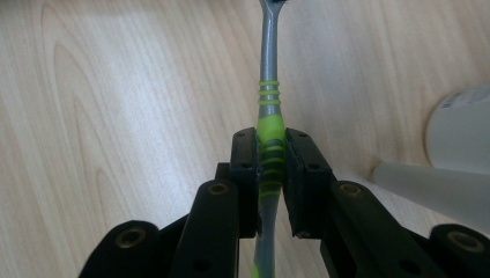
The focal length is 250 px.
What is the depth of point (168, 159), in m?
0.17
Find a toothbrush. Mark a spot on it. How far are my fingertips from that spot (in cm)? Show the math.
Where the fingertips would meet: at (264, 153), depth ~ 11.2 cm
Toothbrush: at (271, 134), depth ~ 9.7 cm
Forward = object depth - fingertip depth = 9.7 - 11.2 = -1.5 cm
Right of the fingertips ~ 0.1 cm
Down from the fingertips ~ -0.8 cm
Straight-line distance = sqrt(forward**2 + right**2 + down**2) = sqrt((-1.5)**2 + 0.1**2 + (-0.8)**2) = 1.7 cm
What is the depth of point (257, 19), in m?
0.17
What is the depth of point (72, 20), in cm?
16.9
